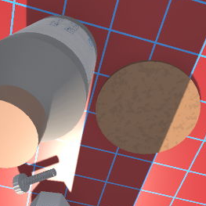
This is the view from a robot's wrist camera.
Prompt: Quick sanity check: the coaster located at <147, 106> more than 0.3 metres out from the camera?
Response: nope

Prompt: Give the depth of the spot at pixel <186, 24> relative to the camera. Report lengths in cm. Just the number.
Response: 18.8

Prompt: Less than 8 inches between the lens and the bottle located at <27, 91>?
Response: yep

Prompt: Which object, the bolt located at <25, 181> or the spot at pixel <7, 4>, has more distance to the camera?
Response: bolt located at <25, 181>

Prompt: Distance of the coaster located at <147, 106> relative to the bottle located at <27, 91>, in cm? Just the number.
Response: 13.4

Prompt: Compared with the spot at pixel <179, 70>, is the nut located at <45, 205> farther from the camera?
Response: yep

